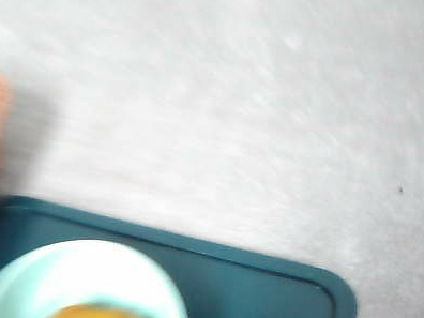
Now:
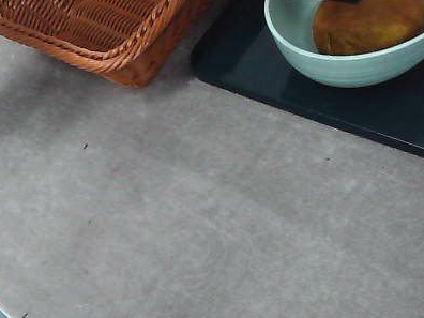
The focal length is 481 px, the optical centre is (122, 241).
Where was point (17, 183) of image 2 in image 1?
out of view
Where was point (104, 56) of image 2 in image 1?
out of view
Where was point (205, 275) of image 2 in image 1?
out of view
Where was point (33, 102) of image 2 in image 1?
out of view
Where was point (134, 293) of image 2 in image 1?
out of view
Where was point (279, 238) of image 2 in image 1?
out of view
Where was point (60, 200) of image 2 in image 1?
out of view
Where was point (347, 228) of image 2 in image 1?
out of view
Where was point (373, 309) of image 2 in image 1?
out of view
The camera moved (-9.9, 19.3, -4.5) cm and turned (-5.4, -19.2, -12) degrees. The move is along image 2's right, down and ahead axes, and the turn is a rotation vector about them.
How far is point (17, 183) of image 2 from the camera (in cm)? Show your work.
In image 1: out of view, so can't triangulate
Estimated depth ≈ 43.8 cm
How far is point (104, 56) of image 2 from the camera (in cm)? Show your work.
In image 1: out of view, so can't triangulate
Estimated depth ≈ 37.0 cm
